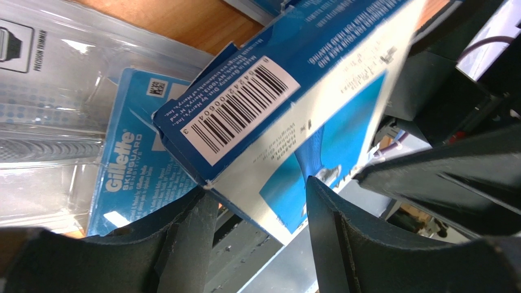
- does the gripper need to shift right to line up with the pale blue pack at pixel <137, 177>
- nope
